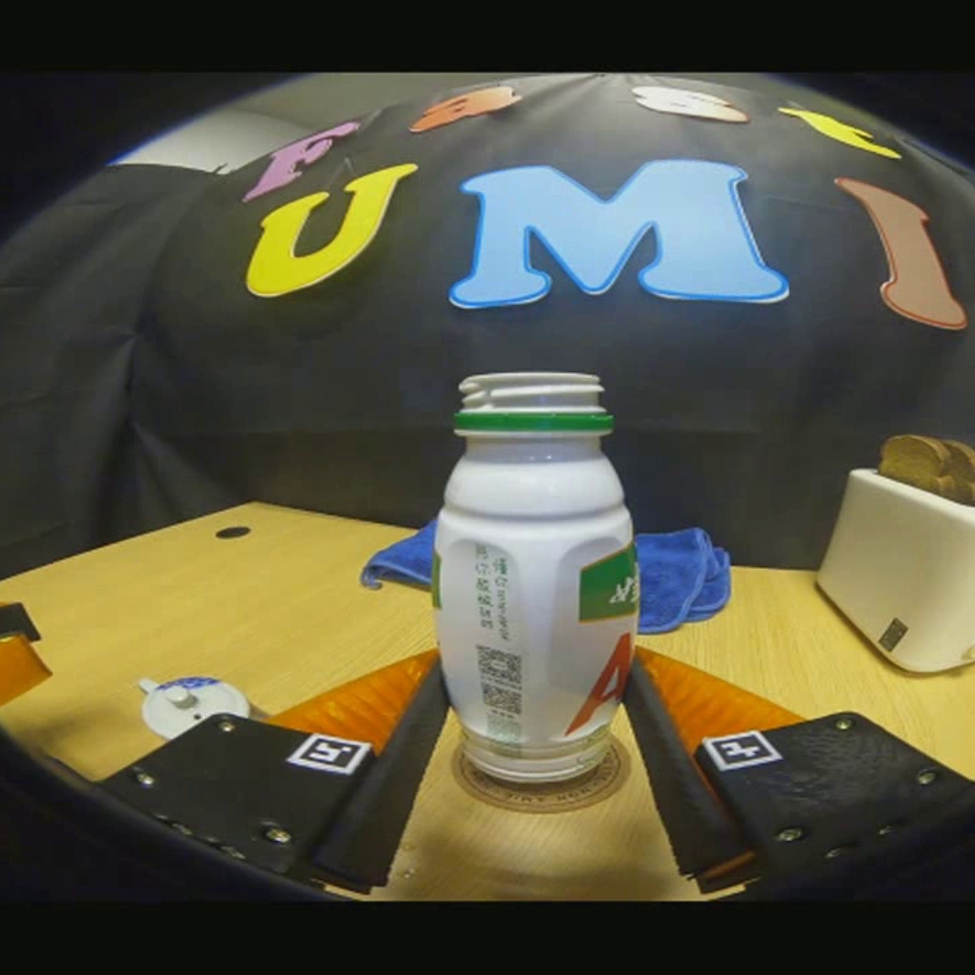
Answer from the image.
After turning the printed photo 360 degrees, which side of the white toaster is the bottle seen at (532, 530) on, left or right? -> left
Poking the white toaster so it moves toward the image's vertical centre line: right or left side? -> right
If the camera's view of one object were obstructed by the other after lining them up, which would be doing the obstructing, the white toaster or the bottle seen at (532, 530)? -> the bottle
